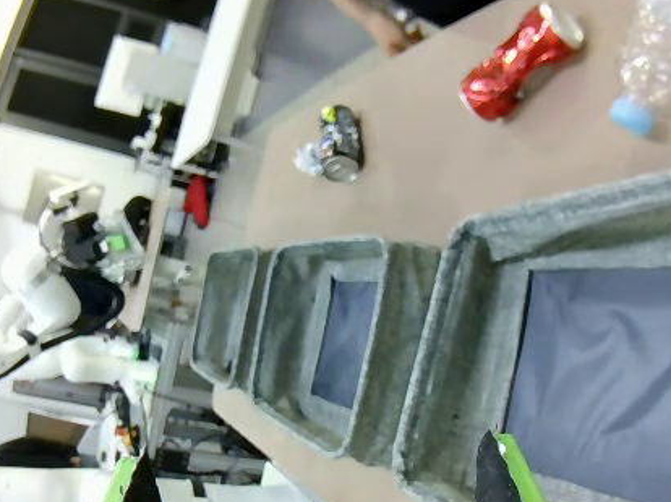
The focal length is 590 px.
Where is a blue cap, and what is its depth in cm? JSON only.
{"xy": [631, 115], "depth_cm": 34.7}
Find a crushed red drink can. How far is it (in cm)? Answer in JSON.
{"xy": [548, 38], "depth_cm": 43.3}
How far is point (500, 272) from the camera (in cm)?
47.9
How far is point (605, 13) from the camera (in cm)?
41.9
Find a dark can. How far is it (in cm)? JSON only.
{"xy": [339, 148], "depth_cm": 79.5}
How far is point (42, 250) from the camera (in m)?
1.017
